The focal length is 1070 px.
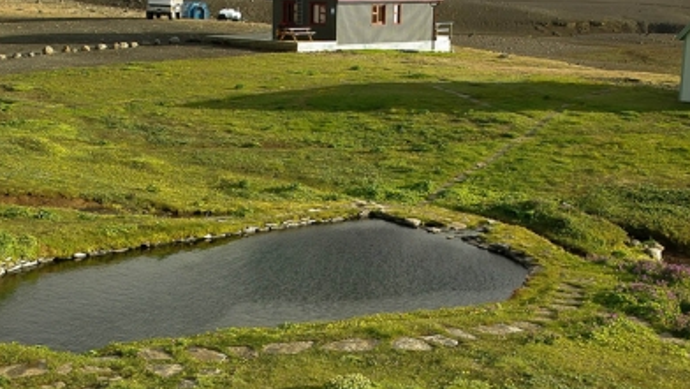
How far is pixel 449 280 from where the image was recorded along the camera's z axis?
27827mm

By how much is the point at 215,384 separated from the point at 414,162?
25000 millimetres

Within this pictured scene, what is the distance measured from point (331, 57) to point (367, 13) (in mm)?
7368

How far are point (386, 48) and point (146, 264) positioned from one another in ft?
174

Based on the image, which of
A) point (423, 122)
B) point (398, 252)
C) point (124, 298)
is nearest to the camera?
point (124, 298)

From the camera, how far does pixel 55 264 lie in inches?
1074

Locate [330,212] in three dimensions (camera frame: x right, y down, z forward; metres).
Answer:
(-0.48, 0.56, 33.92)

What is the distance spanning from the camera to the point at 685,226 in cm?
3456

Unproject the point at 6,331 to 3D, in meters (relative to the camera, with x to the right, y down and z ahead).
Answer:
(-7.12, 2.88, 22.06)

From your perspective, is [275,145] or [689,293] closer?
[689,293]

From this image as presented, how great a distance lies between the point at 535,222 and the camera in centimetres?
3388

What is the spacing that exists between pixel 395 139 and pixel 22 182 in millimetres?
17634

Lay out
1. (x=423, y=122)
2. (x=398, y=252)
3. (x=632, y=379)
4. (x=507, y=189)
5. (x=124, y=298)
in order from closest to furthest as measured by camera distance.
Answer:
(x=632, y=379) < (x=124, y=298) < (x=398, y=252) < (x=507, y=189) < (x=423, y=122)

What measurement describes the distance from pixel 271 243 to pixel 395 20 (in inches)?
1986

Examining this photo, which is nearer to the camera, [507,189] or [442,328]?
[442,328]

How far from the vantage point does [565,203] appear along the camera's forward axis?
119 ft

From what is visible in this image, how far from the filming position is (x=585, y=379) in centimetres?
1954

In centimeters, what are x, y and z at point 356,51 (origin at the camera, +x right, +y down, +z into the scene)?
(79, -1002, 7542)

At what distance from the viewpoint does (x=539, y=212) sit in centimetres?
3440

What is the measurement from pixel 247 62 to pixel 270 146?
77.6 feet

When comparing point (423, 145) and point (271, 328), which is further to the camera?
point (423, 145)

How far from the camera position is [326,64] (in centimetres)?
6709

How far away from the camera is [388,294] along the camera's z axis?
26.5 m
